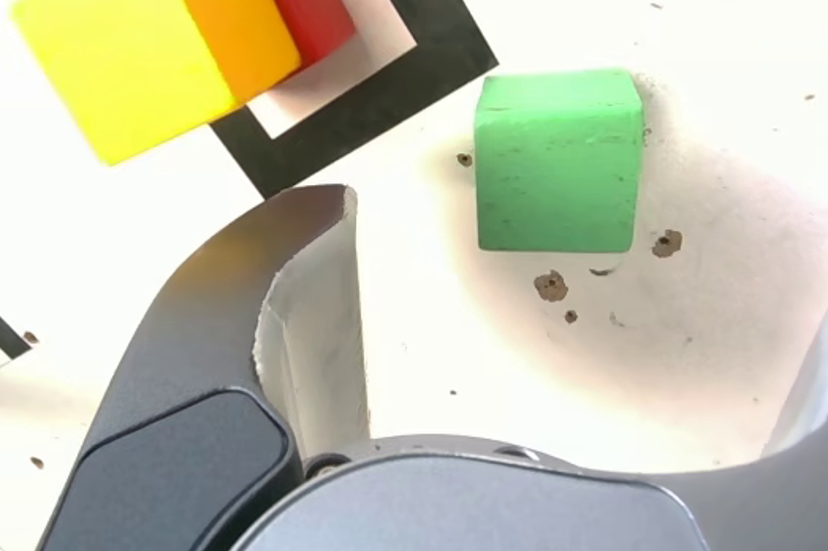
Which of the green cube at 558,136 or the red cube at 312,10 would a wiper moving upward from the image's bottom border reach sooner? The green cube
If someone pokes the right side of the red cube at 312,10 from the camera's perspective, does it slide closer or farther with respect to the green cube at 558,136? Farther
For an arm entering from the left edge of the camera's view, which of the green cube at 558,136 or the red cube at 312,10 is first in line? The red cube
